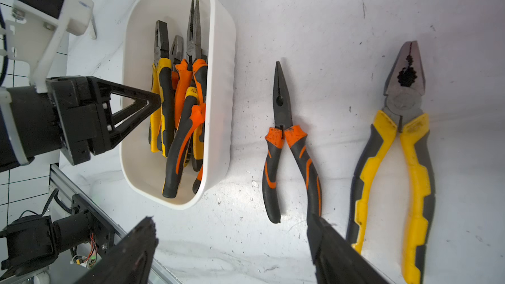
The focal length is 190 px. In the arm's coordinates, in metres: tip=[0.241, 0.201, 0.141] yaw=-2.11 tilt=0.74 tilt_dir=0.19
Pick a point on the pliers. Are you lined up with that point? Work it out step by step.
Pliers: at (401, 116)
Going straight down, the gripper lands at: (295, 177)
Error right in the image ≈ 0.086 m
Error up in the image ≈ 0.057 m
Image right, in the arm's axes = (cos(yaw), sin(yaw)) = (cos(-2.11), sin(-2.11)) = (-0.513, -0.858)
Image up, in the arm's axes = (-sin(yaw), cos(yaw)) = (0.858, -0.513)
Move = error right × image right + error up × image up = 0.086 × (-0.513, -0.858) + 0.057 × (0.858, -0.513) = (0.005, -0.103) m
New position = tip + move = (0.241, 0.201) + (0.005, -0.103) = (0.246, 0.098) m
Length of the move = √(0.005² + (-0.103)²) = 0.103 m
Lined up (within 0.02 m)? 0.103 ≥ 0.02, so no
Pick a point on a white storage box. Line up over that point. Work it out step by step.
White storage box: at (164, 4)
Going straight down, the gripper lands at: (295, 177)
Error right in the image ≈ -0.159 m
Error up in the image ≈ 0.207 m
Image right, in the arm's axes = (cos(yaw), sin(yaw)) = (cos(-2.11), sin(-2.11)) = (-0.513, -0.858)
Image up, in the arm's axes = (-sin(yaw), cos(yaw)) = (0.858, -0.513)
Move = error right × image right + error up × image up = -0.159 × (-0.513, -0.858) + 0.207 × (0.858, -0.513) = (0.259, 0.030) m
New position = tip + move = (0.241, 0.201) + (0.259, 0.030) = (0.500, 0.231) m
Length of the move = √(0.259² + 0.030²) = 0.261 m
Already lined up (within 0.02 m)? 0.261 ≥ 0.02, so no
